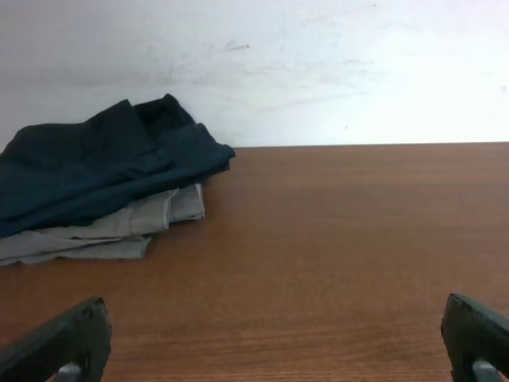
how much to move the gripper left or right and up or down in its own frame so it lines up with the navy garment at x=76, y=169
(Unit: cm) Move 25.4 cm left and 9.1 cm down.
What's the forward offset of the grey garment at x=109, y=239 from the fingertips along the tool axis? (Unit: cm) 22.4 cm along the approach axis.
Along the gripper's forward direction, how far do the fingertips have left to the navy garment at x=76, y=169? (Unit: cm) 32.6 cm ahead.
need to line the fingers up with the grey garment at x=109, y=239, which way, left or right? Easy: left.
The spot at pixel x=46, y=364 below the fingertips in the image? Yes.
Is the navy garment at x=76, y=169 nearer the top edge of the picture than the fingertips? Yes.
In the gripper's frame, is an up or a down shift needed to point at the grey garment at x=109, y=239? Go down.
